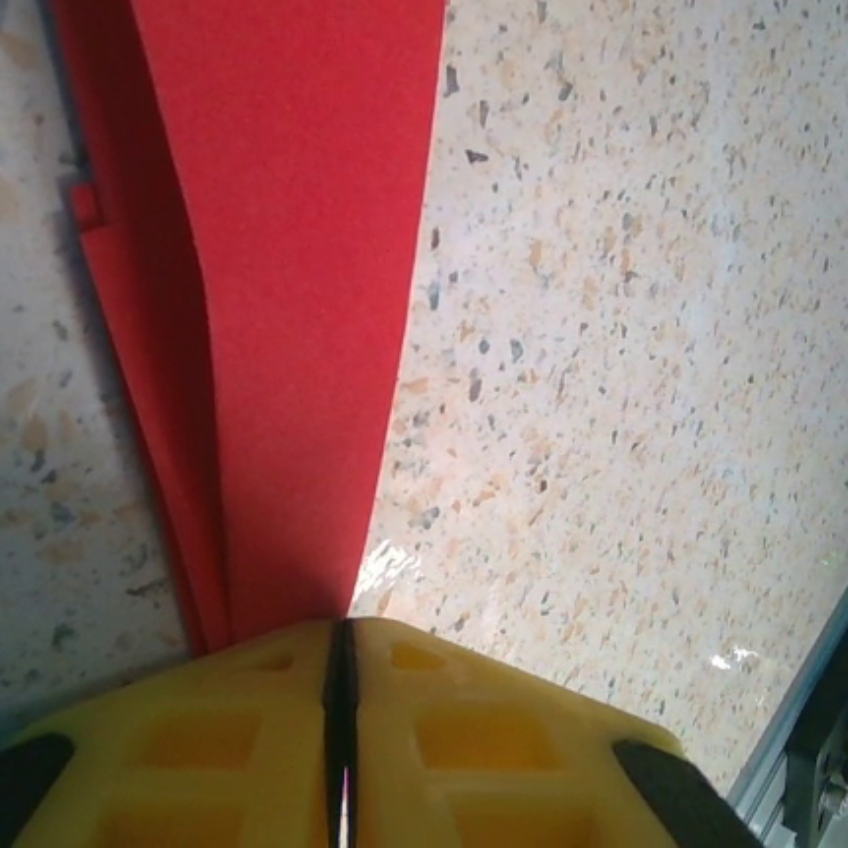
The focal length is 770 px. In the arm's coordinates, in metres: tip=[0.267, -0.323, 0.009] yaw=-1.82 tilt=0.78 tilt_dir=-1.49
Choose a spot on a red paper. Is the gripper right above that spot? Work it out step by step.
Red paper: pixel (256, 119)
Going straight down, the gripper lands at: (324, 646)
Offset right in the picture ~ -0.013 m
Offset up in the picture ~ 0.062 m
Picture right, in the arm's axes = (cos(yaw), sin(yaw)) = (cos(-1.82), sin(-1.82)) = (-0.247, -0.969)
Picture up, in the arm's axes = (-sin(yaw), cos(yaw)) = (0.969, -0.247)
Move = offset right * picture right + offset up * picture up = -0.013 * (-0.247, -0.969) + 0.062 * (0.969, -0.247) = (0.063, -0.003) m
New position = tip + move = (0.267, -0.323) + (0.063, -0.003) = (0.330, -0.326) m
Length of the move = sqrt(0.063**2 + (-0.003)**2) = 0.063 m
Lined up (within 0.02 m)? 0.063 >= 0.02, so no
